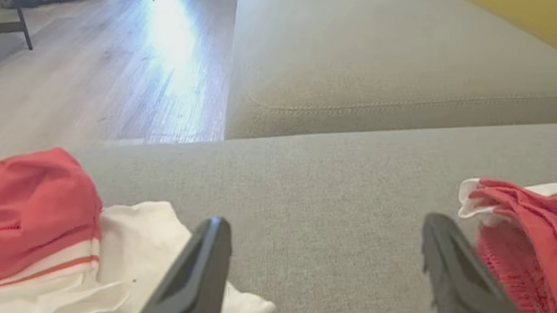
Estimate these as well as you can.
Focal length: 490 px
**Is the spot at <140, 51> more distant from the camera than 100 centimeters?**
yep

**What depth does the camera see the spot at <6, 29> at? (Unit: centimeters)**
220.6

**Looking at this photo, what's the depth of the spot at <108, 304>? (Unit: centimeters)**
24.7

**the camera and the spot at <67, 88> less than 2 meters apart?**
yep

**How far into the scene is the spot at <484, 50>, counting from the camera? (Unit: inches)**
29.2

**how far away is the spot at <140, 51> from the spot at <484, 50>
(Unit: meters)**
1.658

